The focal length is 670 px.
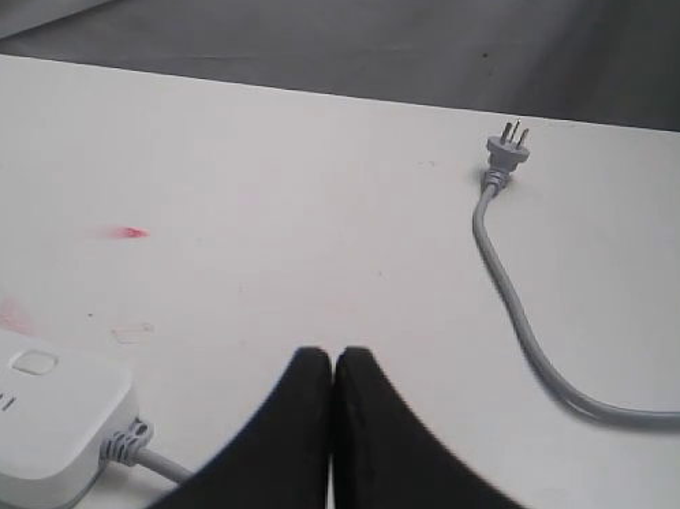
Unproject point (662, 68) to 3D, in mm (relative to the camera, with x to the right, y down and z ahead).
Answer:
(539, -311, 1142)

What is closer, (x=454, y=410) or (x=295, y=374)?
(x=295, y=374)

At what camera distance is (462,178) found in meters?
0.562

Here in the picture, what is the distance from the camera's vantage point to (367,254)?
1.517 feet

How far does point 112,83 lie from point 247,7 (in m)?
0.555

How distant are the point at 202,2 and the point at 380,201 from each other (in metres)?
0.798

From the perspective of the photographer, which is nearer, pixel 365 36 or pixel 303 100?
pixel 303 100

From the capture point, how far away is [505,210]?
52.3 cm

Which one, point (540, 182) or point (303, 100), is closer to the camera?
point (540, 182)

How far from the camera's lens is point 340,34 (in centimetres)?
117.8

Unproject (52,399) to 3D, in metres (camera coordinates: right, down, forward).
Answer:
(-0.127, 0.064, 0.299)

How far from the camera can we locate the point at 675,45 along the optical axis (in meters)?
1.120

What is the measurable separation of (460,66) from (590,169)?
0.655 metres

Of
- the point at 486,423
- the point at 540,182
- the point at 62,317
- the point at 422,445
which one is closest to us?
the point at 422,445

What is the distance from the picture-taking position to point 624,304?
436mm

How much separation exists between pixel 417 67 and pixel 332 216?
0.779 meters

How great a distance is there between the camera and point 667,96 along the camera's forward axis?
116.8 centimetres

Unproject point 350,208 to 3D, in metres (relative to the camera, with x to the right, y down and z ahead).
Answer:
(0.008, -0.035, 0.511)

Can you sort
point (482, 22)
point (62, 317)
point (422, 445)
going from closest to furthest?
point (422, 445)
point (62, 317)
point (482, 22)

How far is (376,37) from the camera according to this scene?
3.855 feet

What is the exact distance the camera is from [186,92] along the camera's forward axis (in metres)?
0.669

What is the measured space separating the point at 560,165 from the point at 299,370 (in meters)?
0.533

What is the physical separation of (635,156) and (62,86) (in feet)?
1.794
